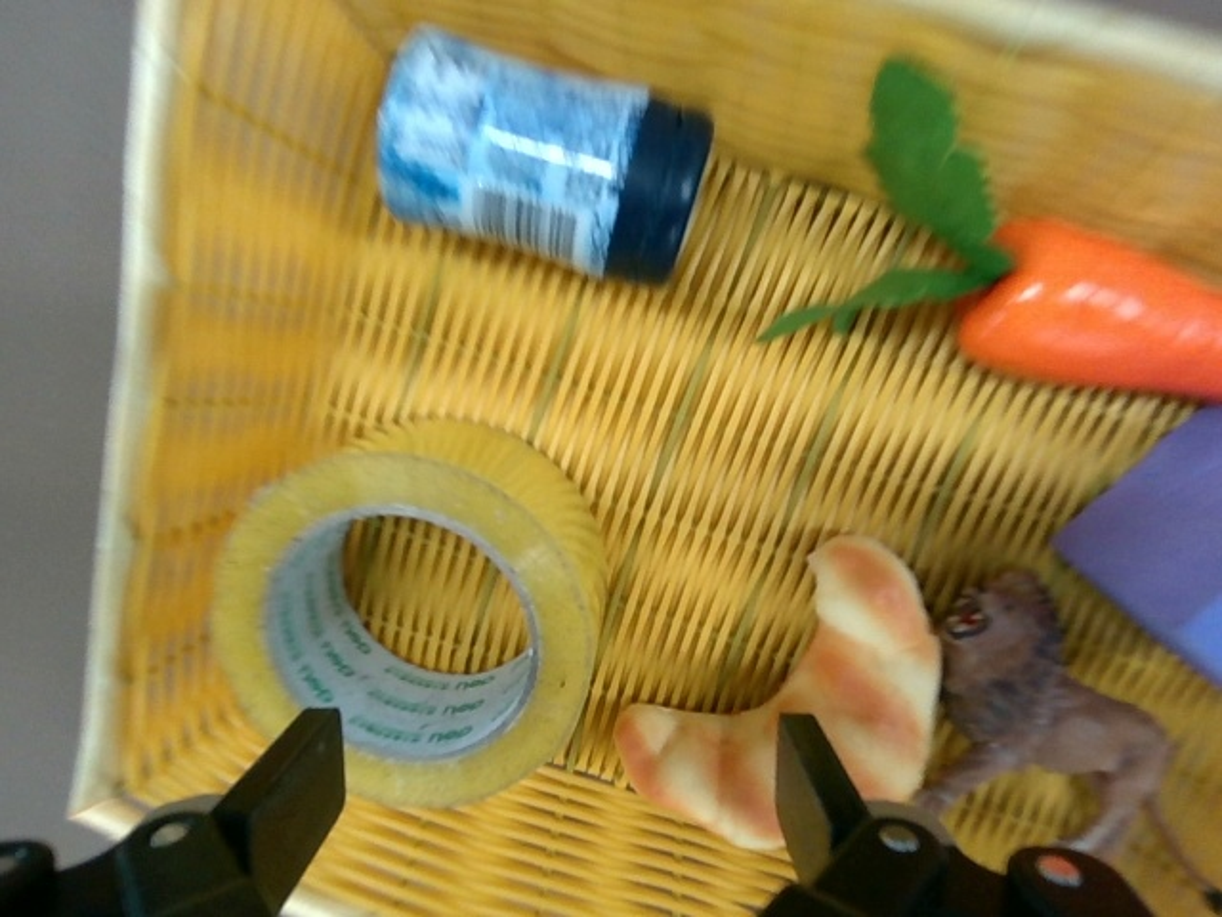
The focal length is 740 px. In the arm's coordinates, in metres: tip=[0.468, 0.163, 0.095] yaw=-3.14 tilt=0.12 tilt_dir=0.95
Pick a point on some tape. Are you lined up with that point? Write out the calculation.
Tape: at (405, 610)
Where the gripper would land: (586, 641)
Offset right in the image: about -0.072 m
Offset up in the image: about -0.016 m (measured in the arm's xy plane; from this camera angle, the point appears above the landing spot)
Image right, in the arm's axes = (cos(yaw), sin(yaw)) = (cos(-3.14), sin(-3.14)) = (-1.000, -0.002)
Image up, in the arm's axes = (-sin(yaw), cos(yaw)) = (0.002, -1.000)
Move = offset right * image right + offset up * image up = -0.072 * (-1.000, -0.002) + (-0.016) * (0.002, -1.000) = (0.072, 0.016) m
Goal = tip + move = (0.468, 0.163) + (0.072, 0.016) = (0.540, 0.179) m
Length of the move = sqrt(0.072^2 + 0.016^2) = 0.074 m
Lined up (within 0.02 m)? 0.074 >= 0.02, so no
